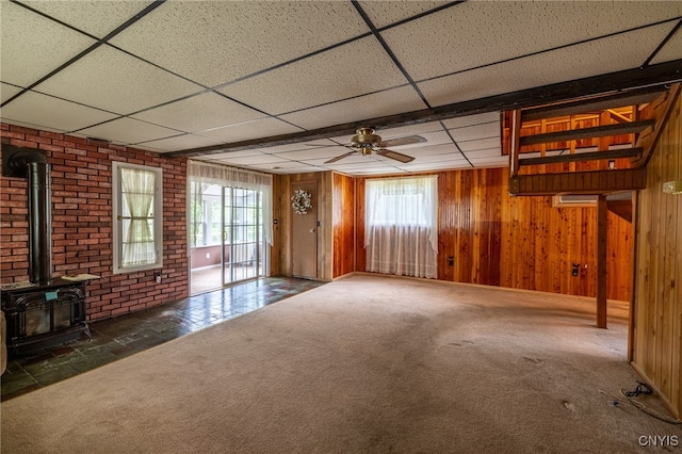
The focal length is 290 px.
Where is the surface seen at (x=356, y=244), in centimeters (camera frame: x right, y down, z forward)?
(38, 44, 727)

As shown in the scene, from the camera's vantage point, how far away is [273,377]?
2527 mm

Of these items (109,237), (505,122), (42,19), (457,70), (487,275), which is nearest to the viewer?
(42,19)

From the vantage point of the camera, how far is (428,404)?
86.0 inches

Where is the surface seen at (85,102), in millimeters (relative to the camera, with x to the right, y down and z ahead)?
(-2178, -1059, 2504)

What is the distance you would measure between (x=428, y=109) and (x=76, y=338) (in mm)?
4371

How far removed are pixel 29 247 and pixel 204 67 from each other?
3065mm

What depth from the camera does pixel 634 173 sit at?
2.67 metres

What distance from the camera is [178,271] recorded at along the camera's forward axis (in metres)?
4.81

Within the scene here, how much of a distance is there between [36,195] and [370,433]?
4023mm

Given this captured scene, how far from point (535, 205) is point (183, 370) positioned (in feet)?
19.2

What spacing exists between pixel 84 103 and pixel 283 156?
2529 millimetres

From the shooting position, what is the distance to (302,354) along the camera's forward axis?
2961 mm

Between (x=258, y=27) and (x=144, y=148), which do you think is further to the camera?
(x=144, y=148)

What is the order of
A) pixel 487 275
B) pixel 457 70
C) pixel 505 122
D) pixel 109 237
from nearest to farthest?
pixel 457 70, pixel 505 122, pixel 109 237, pixel 487 275

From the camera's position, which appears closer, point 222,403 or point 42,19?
point 42,19

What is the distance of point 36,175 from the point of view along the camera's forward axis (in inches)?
124

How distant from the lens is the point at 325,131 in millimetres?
3203

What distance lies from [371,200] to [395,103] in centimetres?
446

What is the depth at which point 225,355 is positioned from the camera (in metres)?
2.92

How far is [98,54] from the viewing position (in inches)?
69.2

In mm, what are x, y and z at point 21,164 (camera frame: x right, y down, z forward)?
(-3426, -669, 3150)

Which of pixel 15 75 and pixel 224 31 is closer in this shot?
pixel 224 31
